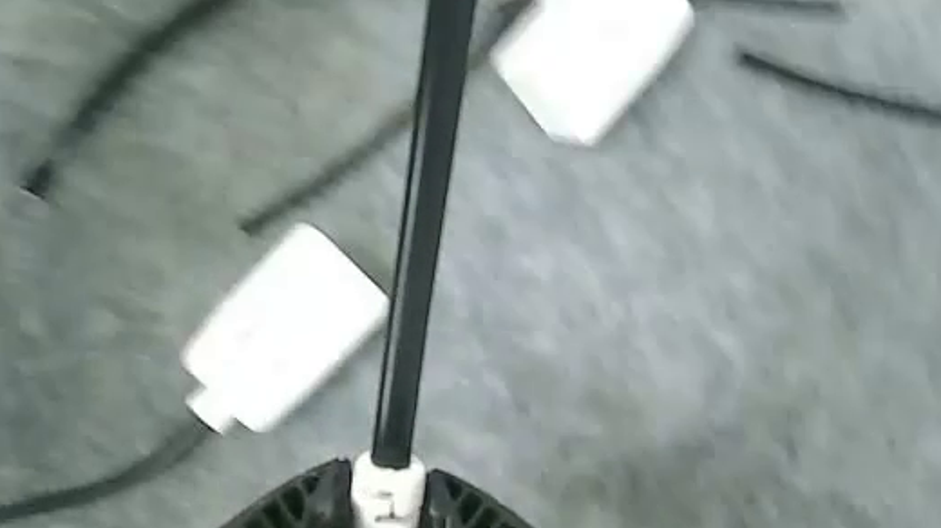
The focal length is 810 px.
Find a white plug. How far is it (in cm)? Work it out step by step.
Location: (306, 306)
Edge pixels: (198, 414), (351, 261)
Size in pixels = sqrt((351 - 198)**2 + (414 - 261)**2) = 216 px
Real size ~ 5.9 cm
Distance = focal length * real size / size in pixels = 810 * 5.9 / 216 = 22.1 cm
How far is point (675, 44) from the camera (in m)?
0.246
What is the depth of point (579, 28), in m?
0.221
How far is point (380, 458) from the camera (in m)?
0.127
